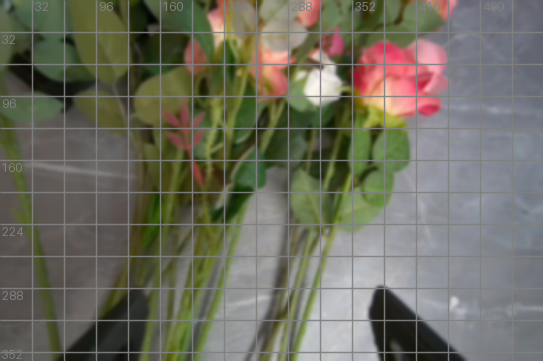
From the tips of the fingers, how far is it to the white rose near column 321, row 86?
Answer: Something like 16.9 cm.
